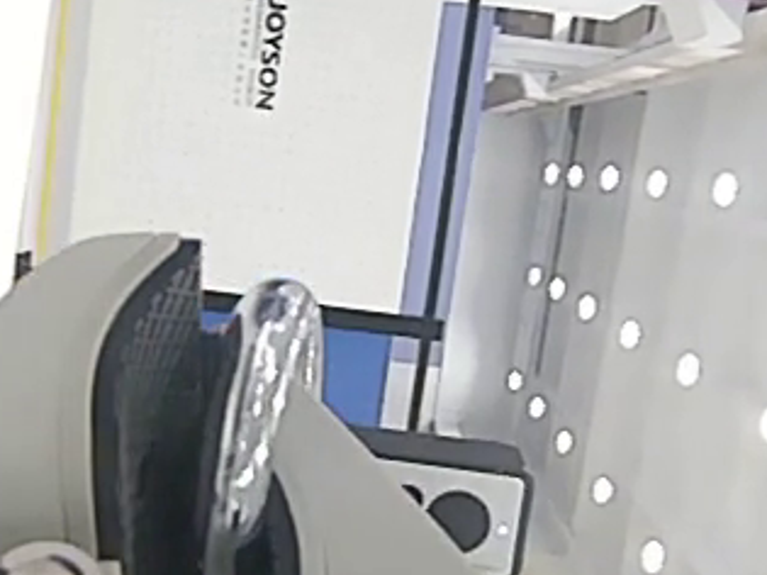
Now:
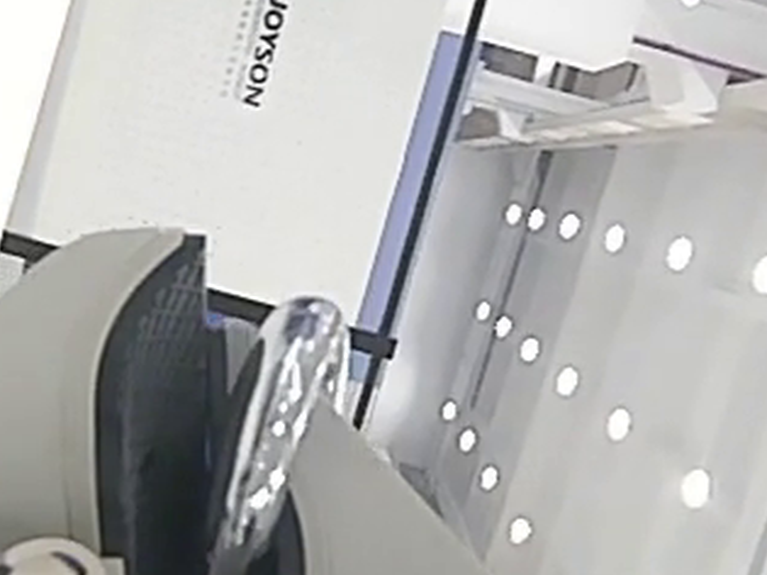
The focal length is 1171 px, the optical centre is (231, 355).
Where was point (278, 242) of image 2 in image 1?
[309, 238]
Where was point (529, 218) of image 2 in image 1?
[568, 175]
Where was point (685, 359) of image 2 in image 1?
[746, 295]
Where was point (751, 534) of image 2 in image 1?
out of view
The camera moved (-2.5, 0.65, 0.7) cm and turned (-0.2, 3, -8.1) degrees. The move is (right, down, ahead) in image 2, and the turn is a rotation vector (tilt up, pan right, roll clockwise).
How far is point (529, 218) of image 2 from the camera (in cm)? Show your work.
Match in image 1: (568, 175)
Lens distortion: small
Corrected for the turn = (568, 175) rotated by (0.2, -3, 8.1) degrees = (525, 218)
Shift in x = 525 - 529 = -4 px, too small to triangulate
Depth ≈ 770.7 cm
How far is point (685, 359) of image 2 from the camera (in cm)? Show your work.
Match in image 1: (746, 295)
Lens distortion: small
Corrected for the turn = (746, 295) rotated by (0.2, -3, 8.1) degrees = (678, 360)
Shift in x = 678 - 685 = -7 px, too small to triangulate
Depth ≈ 656.1 cm
